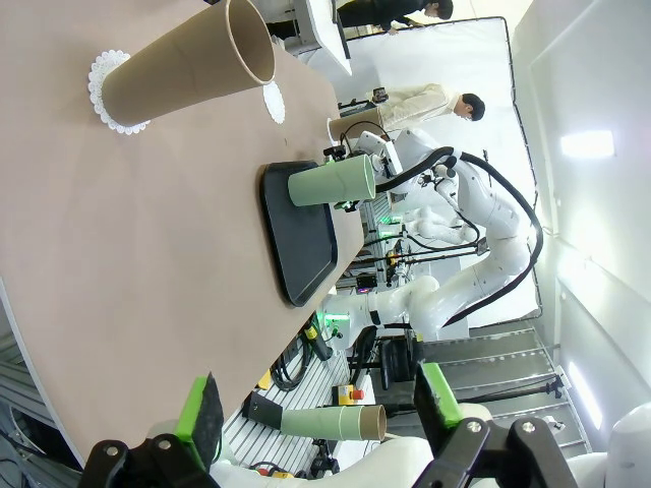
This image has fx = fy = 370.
The distance between the lens and the spot at (x=164, y=181) is 375 mm.
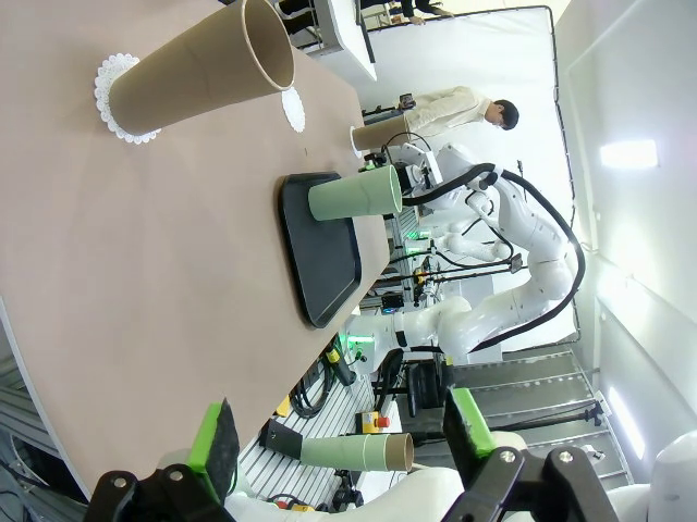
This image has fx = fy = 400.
The distance between the lens and the spot at (x=13, y=231) is 199 mm.
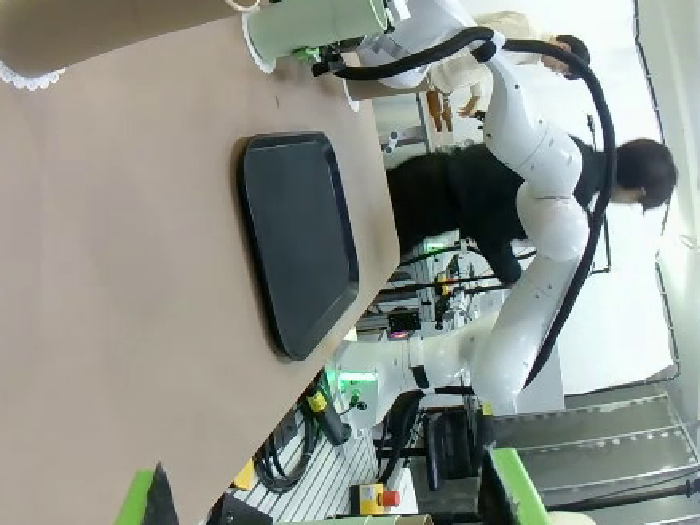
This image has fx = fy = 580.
The distance between the lens and the spot at (x=683, y=83) is 3577 mm.
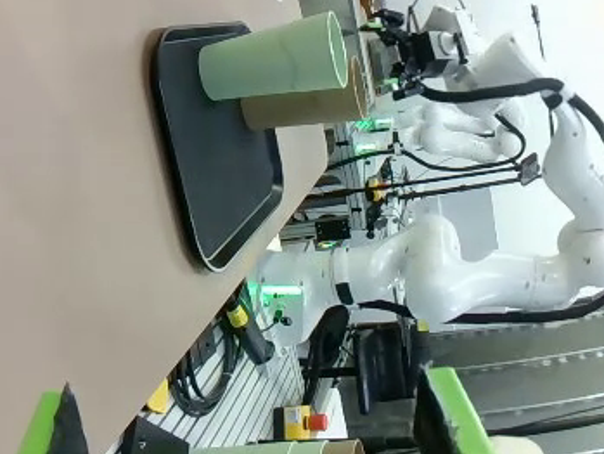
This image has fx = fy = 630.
The distance between the lens and the spot at (x=227, y=406) is 1015 mm.
